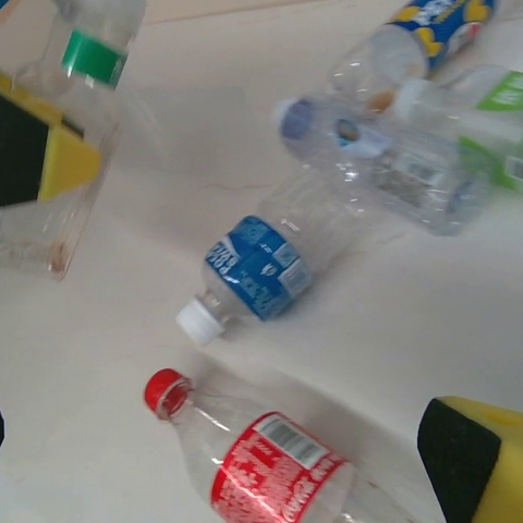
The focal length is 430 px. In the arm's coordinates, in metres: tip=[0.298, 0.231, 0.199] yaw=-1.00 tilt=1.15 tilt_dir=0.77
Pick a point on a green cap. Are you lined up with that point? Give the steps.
Green cap: at (93, 56)
Spot straight below the gripper: (329, 496)
Error right in the image ≈ -0.058 m
Error up in the image ≈ 0.181 m
Image right, in the arm's axes = (cos(yaw), sin(yaw)) = (cos(-1.00), sin(-1.00)) = (0.540, -0.841)
Image up, in the arm's axes = (-sin(yaw), cos(yaw)) = (0.841, 0.540)
Move = error right × image right + error up × image up = -0.058 × (0.540, -0.841) + 0.181 × (0.841, 0.540) = (0.121, 0.147) m
Goal = tip + move = (0.298, 0.231) + (0.121, 0.147) = (0.419, 0.378) m
Distance to move = √(0.121² + 0.147²) = 0.190 m
Lined up (within 0.02 m)? 0.190 ≥ 0.02, so no
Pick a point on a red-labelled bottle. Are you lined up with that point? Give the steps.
Red-labelled bottle: at (280, 466)
Spot straight below the gripper: (329, 496)
Error right in the image ≈ -0.020 m
Error up in the image ≈ 0.014 m
Image right, in the arm's axes = (cos(yaw), sin(yaw)) = (cos(-1.00), sin(-1.00)) = (0.540, -0.841)
Image up, in the arm's axes = (-sin(yaw), cos(yaw)) = (0.841, 0.540)
Move = error right × image right + error up × image up = -0.020 × (0.540, -0.841) + 0.014 × (0.841, 0.540) = (0.001, 0.024) m
Goal = tip + move = (0.298, 0.231) + (0.001, 0.024) = (0.299, 0.255) m
Distance to move = √(0.001² + 0.024²) = 0.024 m
Lined up (within 0.02 m)? 0.024 ≥ 0.02, so no
